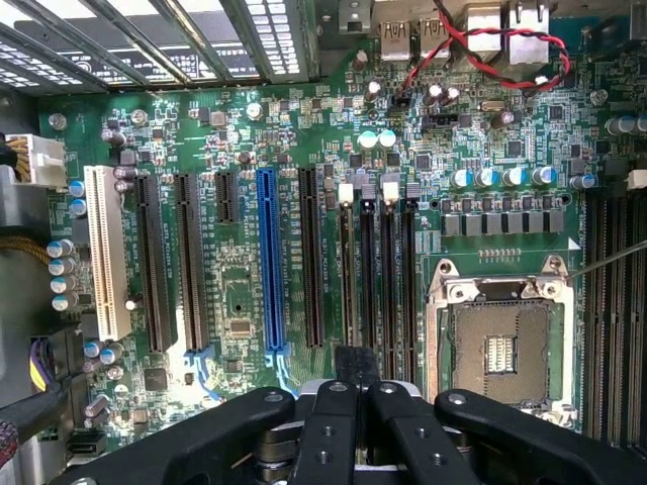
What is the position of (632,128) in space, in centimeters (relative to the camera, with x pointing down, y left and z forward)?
(-5.8, -15.2, 19.3)

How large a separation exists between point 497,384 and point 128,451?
0.187m

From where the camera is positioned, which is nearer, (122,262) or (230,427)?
(230,427)

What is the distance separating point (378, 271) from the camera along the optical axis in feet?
0.675

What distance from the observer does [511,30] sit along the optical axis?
166mm

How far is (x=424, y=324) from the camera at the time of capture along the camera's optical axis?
20.8cm

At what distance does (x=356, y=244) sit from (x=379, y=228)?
0.014m

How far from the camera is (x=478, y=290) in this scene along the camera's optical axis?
204 millimetres

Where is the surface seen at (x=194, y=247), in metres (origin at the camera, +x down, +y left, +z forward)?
(0.000, 0.065, 0.202)

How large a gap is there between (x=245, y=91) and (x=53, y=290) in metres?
0.141

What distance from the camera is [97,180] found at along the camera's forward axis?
0.622 ft

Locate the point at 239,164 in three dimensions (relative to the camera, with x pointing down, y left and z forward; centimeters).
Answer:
(-4.2, 4.3, 20.3)

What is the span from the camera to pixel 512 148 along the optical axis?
0.199m

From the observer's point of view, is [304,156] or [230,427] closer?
[230,427]

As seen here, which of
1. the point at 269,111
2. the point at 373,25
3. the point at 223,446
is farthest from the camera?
the point at 269,111

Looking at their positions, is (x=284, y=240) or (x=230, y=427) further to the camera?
(x=284, y=240)

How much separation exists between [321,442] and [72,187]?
7.29 inches

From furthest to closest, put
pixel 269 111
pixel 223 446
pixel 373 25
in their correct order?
pixel 269 111, pixel 373 25, pixel 223 446

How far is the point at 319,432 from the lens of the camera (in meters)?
0.085

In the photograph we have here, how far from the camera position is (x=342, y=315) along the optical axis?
0.685 feet

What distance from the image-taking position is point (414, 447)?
8.0cm

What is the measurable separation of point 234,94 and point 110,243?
0.096 metres

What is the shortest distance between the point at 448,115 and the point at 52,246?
0.207 metres
